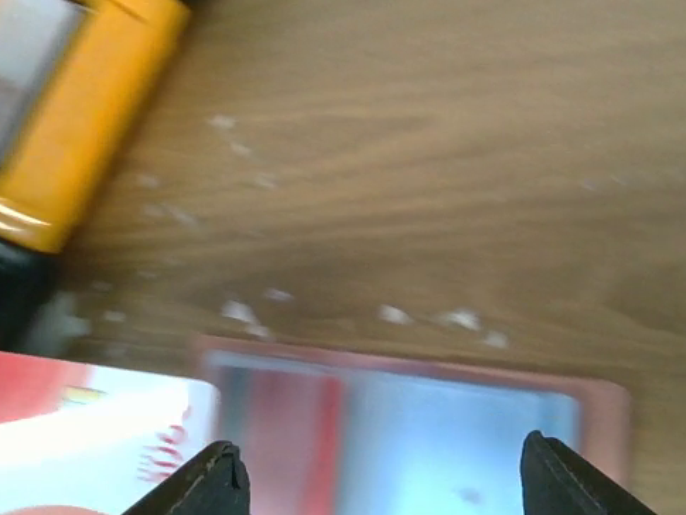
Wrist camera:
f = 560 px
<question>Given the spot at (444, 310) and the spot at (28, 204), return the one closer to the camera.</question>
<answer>the spot at (444, 310)</answer>
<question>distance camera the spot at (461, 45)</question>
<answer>20.7cm</answer>
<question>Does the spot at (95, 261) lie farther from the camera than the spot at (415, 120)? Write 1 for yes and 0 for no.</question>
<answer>1</answer>
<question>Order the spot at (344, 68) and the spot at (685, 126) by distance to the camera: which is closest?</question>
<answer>the spot at (685, 126)</answer>
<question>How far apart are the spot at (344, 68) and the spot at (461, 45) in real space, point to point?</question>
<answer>4.9cm</answer>
